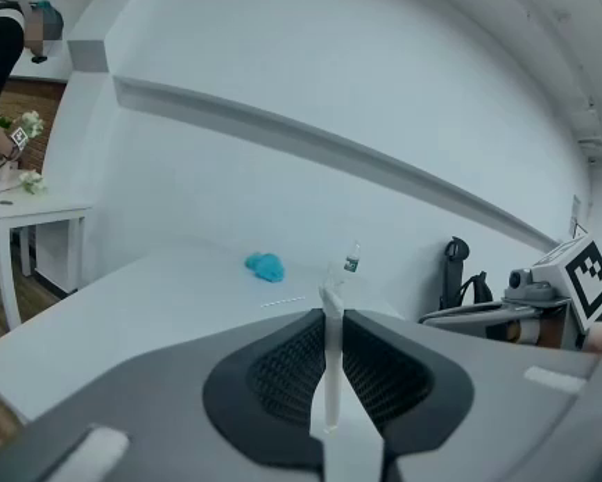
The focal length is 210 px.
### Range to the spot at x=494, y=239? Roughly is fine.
1.4 metres.

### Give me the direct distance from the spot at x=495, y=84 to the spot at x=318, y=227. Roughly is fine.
1.8 metres.

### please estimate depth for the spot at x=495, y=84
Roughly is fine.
0.9 metres.

